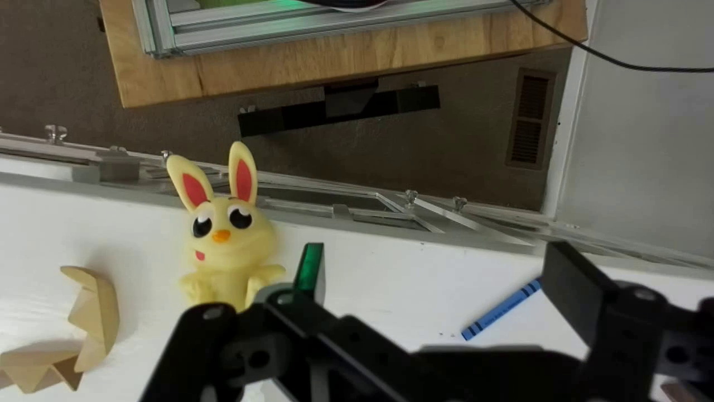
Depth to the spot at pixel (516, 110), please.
137.3 centimetres
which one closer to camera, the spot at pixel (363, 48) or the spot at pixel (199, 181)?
the spot at pixel (199, 181)
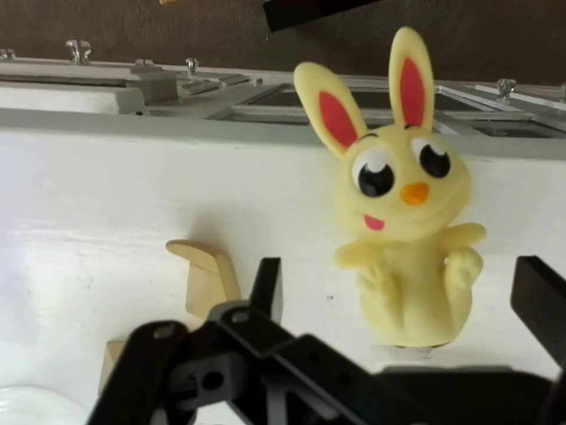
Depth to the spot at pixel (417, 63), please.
17.5 centimetres
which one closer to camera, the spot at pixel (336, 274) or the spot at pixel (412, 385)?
the spot at pixel (412, 385)
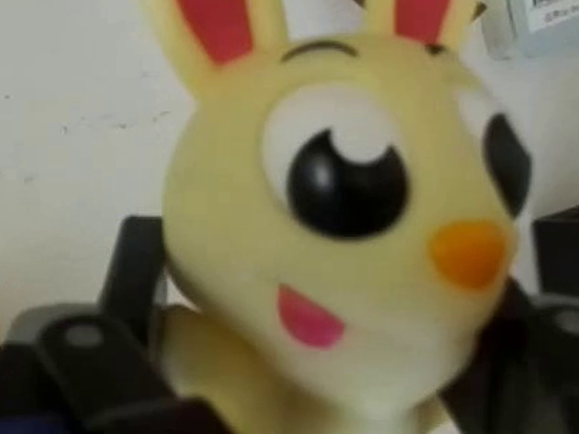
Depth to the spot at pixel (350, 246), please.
13.3 centimetres
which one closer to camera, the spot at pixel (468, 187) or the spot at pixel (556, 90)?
the spot at pixel (468, 187)
